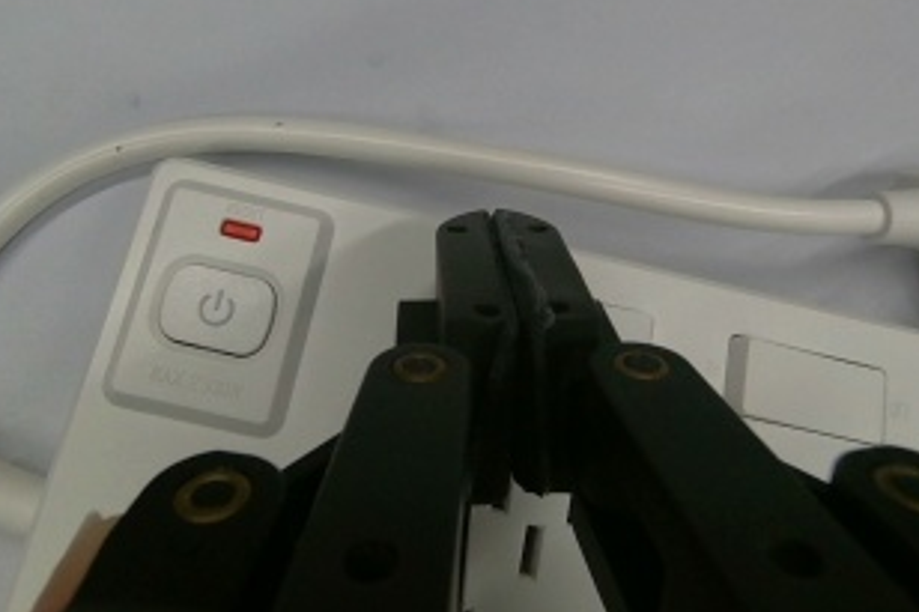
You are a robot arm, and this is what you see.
<question>dist the power strip at column 222, row 374 to the small red indicator at column 234, row 228?</question>
<answer>1 inch</answer>
<question>narrower than 2 inches, the power button at column 216, row 300?
1) No 2) Yes</question>
<answer>2) Yes</answer>
<question>Estimate the distance from the camera to the small red indicator at column 234, row 228.
1) 4 inches 2) 1 inch 3) 2 inches</question>
<answer>1) 4 inches</answer>
<question>From the camera, how far is the power strip at column 222, row 374?
1) 3 inches 2) 4 inches 3) 9 inches 4) 6 inches</question>
<answer>2) 4 inches</answer>
